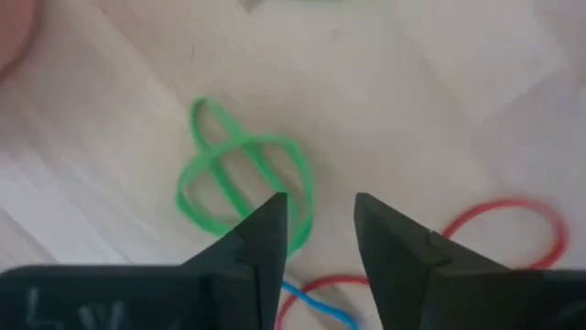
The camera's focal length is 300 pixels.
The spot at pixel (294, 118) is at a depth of 13 cm.
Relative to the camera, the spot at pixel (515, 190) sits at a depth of 14 cm.
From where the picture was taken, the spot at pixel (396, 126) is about 13 cm away.
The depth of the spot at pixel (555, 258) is 14 cm.
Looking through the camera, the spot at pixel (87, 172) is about 13 cm away.
